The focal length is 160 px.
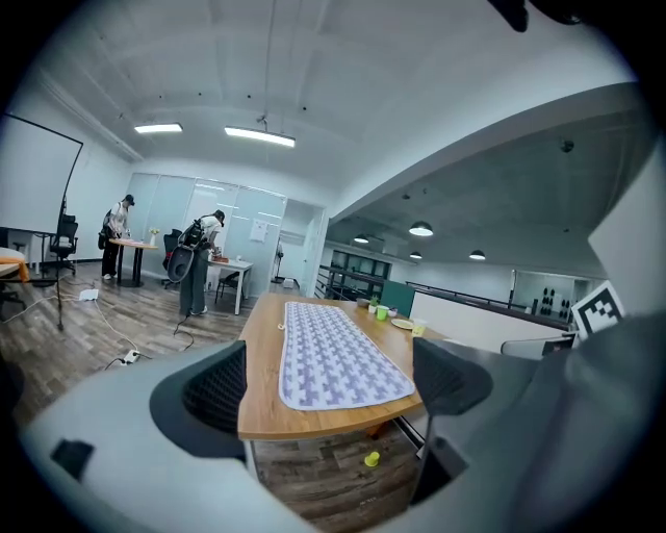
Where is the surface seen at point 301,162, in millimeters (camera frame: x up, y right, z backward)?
(2629, -833, -3572)

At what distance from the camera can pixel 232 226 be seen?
326.3cm

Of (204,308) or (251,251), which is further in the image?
(251,251)

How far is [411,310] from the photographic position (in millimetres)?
1099

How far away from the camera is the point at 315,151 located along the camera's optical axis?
3304mm

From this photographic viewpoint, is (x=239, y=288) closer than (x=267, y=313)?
No

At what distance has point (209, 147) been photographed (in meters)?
2.753

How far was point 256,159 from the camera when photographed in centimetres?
324.1

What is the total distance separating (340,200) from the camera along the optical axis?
3569mm

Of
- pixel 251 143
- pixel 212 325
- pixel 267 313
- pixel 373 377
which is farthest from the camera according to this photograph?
pixel 251 143

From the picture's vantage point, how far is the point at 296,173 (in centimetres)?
361.1

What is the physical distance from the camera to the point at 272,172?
3.418 m

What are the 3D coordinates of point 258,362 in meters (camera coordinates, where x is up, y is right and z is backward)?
(-0.277, -0.212, -0.375)

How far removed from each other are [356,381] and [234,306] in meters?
3.140

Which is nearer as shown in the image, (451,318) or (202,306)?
(451,318)

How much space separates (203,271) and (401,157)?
3119 mm

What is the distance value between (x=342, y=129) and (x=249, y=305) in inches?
161.60

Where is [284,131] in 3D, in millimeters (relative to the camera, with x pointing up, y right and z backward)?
(2967, -1090, -2776)

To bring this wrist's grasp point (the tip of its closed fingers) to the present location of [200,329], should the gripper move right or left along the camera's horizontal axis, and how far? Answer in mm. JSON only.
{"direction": "left", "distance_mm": 1781}

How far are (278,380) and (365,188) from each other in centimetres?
270.3

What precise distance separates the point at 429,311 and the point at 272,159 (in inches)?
174.17

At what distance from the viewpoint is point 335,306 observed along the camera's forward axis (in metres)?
1.105

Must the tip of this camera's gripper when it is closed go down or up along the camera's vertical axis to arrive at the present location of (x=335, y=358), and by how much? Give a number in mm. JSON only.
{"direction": "down", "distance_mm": 254}

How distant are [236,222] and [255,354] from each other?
3.769m

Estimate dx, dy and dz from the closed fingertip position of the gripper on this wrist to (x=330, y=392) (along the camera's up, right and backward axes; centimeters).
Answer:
(-25.6, -1.6, -20.6)

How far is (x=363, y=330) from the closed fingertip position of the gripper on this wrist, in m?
0.710

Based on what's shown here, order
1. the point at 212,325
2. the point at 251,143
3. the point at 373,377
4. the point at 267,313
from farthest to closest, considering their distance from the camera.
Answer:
the point at 251,143 > the point at 212,325 > the point at 267,313 > the point at 373,377
